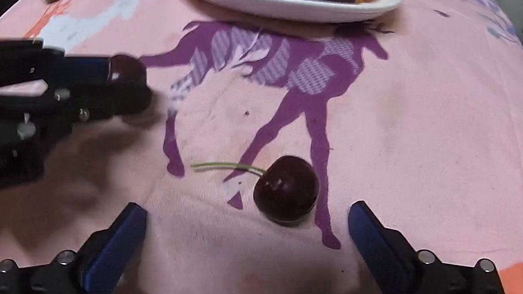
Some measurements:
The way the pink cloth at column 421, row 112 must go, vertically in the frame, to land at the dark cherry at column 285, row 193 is down.
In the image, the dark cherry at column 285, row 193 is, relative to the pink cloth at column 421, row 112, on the left.
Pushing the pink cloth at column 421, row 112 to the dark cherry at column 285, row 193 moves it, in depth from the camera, closer
